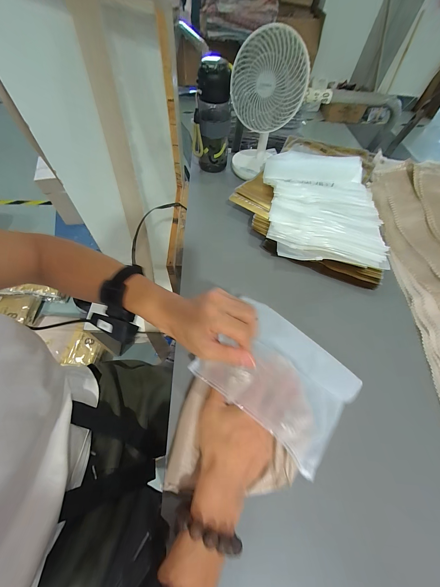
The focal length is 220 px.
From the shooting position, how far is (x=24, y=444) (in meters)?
0.256

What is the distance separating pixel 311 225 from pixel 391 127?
54.5cm

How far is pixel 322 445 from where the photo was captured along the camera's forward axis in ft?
0.988

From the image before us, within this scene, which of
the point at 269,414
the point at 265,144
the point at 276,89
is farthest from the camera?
the point at 265,144

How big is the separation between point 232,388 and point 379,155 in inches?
29.86

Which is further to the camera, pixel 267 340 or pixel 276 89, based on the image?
pixel 276 89

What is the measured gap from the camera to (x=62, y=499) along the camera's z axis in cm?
29.5

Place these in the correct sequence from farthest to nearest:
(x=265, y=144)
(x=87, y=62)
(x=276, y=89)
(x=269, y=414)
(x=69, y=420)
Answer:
(x=265, y=144)
(x=276, y=89)
(x=87, y=62)
(x=69, y=420)
(x=269, y=414)

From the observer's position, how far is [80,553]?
303 mm

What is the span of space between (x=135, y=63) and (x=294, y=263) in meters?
0.510

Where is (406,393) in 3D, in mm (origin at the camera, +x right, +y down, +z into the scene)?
(318, 170, 373)

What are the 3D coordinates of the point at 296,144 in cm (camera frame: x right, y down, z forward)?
(22.9, -44.5, 65.4)

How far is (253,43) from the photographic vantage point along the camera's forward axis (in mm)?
411

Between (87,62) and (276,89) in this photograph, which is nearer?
(87,62)

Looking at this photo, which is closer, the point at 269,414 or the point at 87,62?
the point at 269,414

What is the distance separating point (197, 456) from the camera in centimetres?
27.0

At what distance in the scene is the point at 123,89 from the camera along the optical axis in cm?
42.7

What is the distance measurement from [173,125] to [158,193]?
22.2cm

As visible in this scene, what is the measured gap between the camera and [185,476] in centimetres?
25.9

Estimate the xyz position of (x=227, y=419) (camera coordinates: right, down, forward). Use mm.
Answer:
(9, 160, 277)

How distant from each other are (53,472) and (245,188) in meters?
0.623

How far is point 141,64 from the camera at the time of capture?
42.8cm

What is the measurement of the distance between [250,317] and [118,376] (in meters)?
0.347
